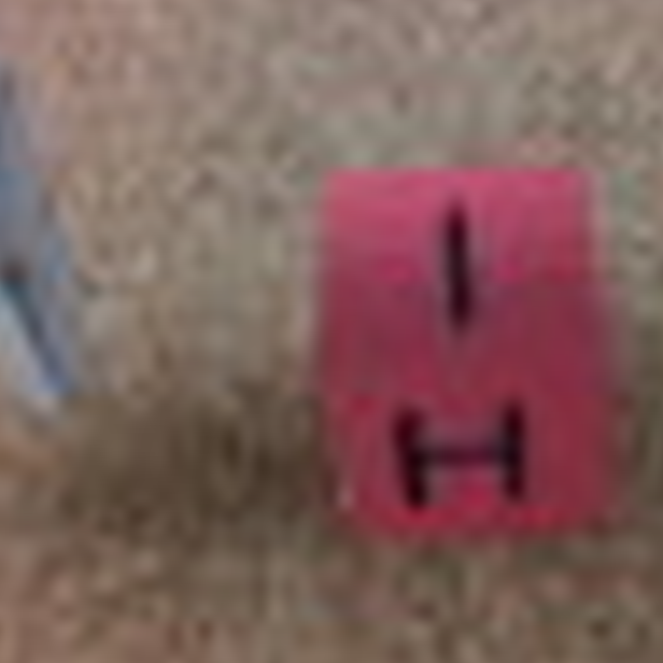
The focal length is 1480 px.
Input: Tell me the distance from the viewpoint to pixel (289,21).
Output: 27.6 cm
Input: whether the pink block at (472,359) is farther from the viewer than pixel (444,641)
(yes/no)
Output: no
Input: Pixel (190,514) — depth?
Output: 20.8 cm
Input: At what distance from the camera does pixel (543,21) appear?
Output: 26.7 cm
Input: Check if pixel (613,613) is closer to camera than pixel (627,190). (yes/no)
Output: yes
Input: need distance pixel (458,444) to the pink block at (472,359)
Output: 1.5 cm
